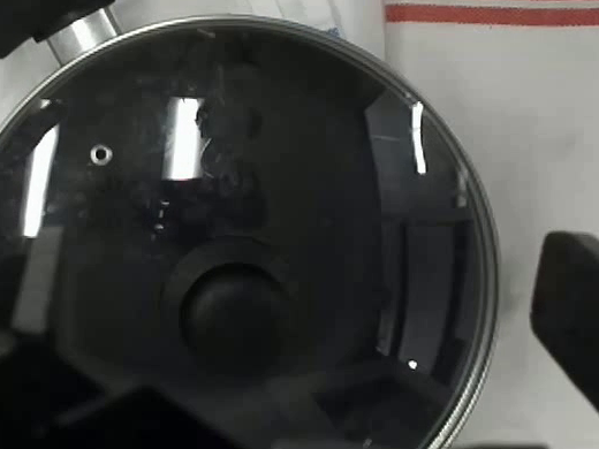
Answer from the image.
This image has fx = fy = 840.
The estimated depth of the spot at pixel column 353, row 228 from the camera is 38.6 cm.
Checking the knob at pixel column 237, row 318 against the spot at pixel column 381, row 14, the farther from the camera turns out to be the spot at pixel column 381, row 14.
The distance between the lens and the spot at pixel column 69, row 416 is 9.3 cm.
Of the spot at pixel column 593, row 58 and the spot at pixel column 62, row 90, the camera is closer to the spot at pixel column 62, row 90.
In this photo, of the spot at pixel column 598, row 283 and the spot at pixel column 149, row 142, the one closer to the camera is the spot at pixel column 598, row 283.
